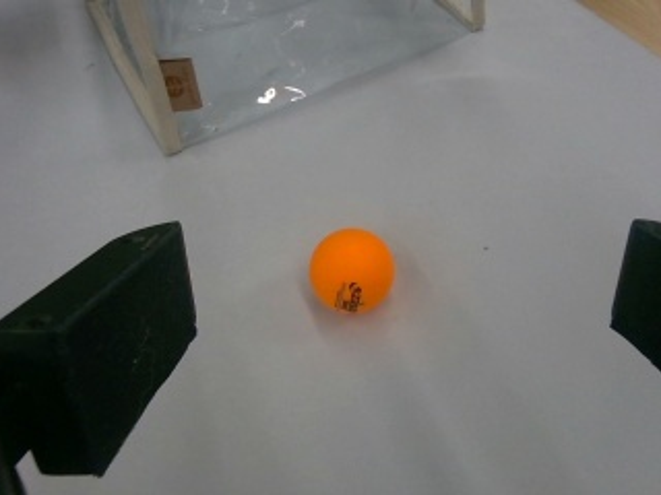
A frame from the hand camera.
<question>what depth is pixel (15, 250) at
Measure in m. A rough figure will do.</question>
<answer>about 0.26 m</answer>
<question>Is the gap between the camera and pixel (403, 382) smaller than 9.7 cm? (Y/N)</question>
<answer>N</answer>
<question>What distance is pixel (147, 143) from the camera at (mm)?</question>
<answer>about 299 mm</answer>
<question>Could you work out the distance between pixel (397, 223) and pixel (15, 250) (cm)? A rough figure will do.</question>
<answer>about 21 cm</answer>
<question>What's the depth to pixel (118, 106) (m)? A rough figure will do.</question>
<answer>about 0.32 m</answer>
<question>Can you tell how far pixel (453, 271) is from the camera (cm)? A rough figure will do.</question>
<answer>about 23 cm</answer>
